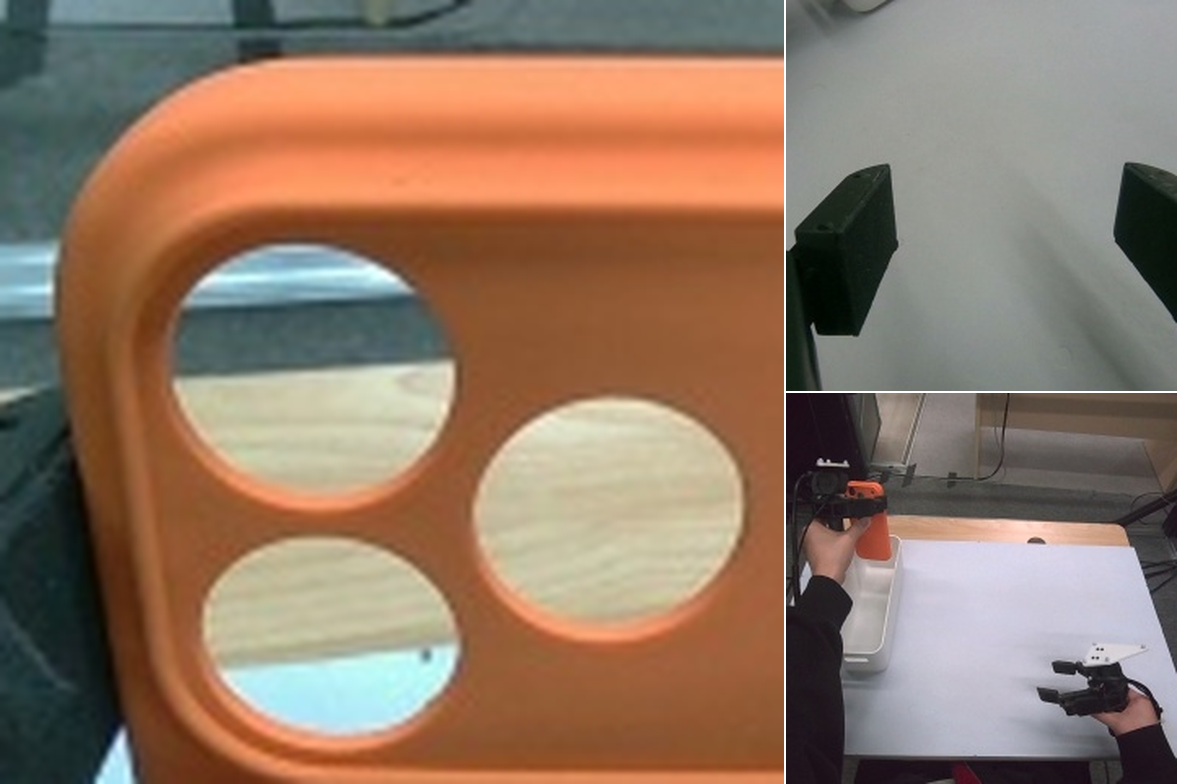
Looking at this photo, what's the depth of the orange phone case located at column 673, row 709? Roughly is fine. Write numbers in words. Nine centimetres.
how far is it the orange phone case located at column 673, row 709 to the surface at column 433, row 541
Roughly is fine. Write numbers in words. Two centimetres.
From where this photo was taken, how far away is the surface at column 98, row 505? Roughly is fine. Write numbers in words. Nine centimetres.
